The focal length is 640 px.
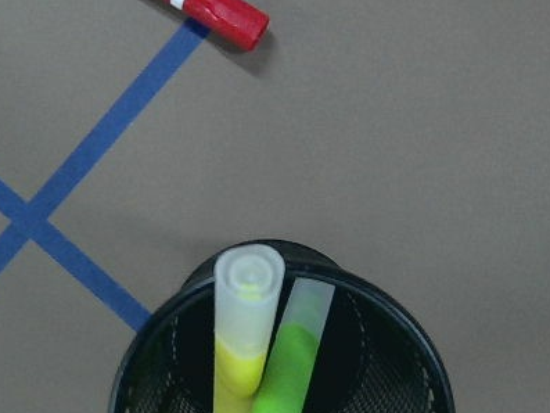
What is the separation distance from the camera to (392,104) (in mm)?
256

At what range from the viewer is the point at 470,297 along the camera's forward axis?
10.24 inches

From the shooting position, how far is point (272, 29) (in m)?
0.25

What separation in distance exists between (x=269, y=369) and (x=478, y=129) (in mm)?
134

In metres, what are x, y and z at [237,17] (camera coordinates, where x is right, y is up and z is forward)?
(-0.014, 0.070, 0.241)

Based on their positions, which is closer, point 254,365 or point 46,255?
point 254,365

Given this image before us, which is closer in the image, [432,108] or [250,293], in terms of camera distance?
[250,293]

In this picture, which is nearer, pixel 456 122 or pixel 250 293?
pixel 250 293

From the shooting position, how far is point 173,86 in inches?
9.93

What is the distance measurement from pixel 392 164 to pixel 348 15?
0.06 metres

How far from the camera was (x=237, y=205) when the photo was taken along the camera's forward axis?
0.26 metres

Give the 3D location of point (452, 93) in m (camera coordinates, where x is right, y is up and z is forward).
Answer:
(0.068, 0.044, 0.257)

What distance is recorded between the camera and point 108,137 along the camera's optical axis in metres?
0.25

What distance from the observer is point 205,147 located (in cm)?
25.3

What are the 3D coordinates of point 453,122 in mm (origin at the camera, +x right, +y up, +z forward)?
(69, 32, 257)

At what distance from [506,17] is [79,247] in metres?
0.19

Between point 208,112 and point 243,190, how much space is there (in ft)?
0.11

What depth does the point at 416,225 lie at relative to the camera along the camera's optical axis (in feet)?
0.85

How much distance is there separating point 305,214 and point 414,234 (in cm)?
4.4

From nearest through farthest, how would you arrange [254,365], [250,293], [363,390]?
[250,293] → [254,365] → [363,390]

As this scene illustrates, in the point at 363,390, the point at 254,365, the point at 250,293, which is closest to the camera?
the point at 250,293

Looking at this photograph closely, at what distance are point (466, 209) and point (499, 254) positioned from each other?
2.2cm

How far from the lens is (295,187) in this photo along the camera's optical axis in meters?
0.26
